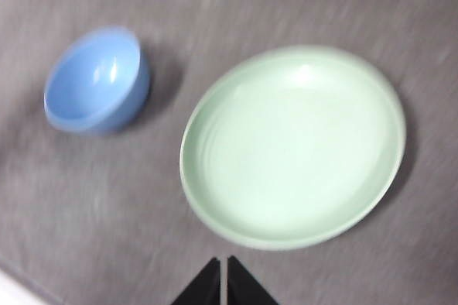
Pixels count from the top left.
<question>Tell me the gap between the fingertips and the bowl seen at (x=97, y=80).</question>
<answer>About 41.7 cm from the bowl.</answer>
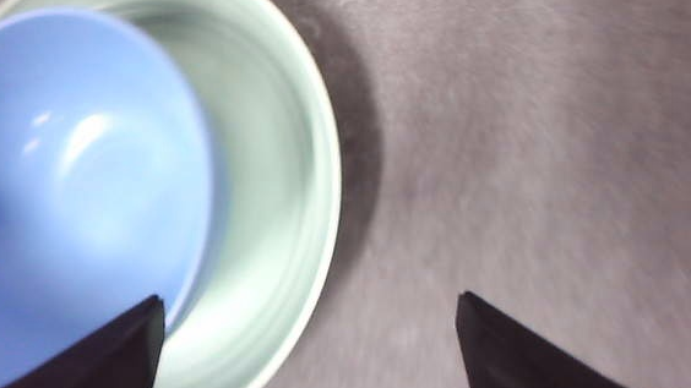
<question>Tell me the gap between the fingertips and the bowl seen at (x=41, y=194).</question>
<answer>About 18.0 cm from the bowl seen at (x=41, y=194).</answer>
